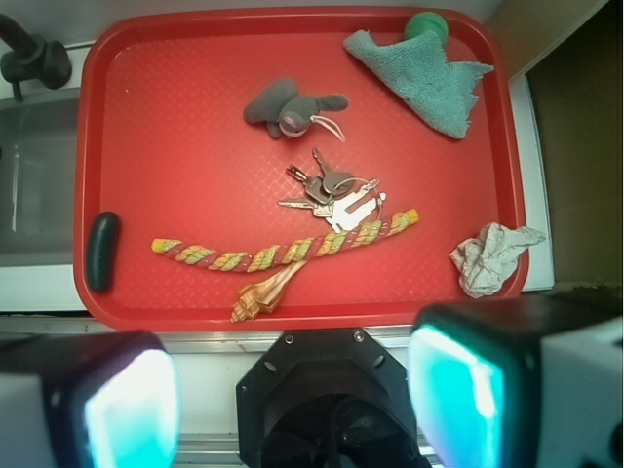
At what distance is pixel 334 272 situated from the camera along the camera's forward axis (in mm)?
300

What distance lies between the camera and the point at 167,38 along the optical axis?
31.7cm

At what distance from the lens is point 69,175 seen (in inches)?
12.36

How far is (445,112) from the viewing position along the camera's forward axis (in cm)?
30.9

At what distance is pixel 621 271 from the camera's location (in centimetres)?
24.1

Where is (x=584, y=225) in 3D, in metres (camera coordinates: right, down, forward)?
(0.270, -0.012, 0.278)

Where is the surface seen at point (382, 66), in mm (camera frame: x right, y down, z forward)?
(83, -165, 303)

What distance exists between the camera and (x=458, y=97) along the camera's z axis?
311 mm

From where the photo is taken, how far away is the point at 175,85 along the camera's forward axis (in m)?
0.31

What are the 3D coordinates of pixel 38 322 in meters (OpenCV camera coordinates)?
(-0.253, 0.082, 0.296)

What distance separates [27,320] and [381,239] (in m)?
0.35

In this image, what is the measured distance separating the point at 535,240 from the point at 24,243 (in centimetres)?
50.0

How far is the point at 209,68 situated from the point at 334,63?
0.415 feet

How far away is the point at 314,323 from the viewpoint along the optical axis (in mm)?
284

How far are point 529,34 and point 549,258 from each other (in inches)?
8.66

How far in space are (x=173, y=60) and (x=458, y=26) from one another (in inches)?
11.78

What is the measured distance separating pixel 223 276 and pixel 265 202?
0.08 m

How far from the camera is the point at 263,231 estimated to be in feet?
0.99
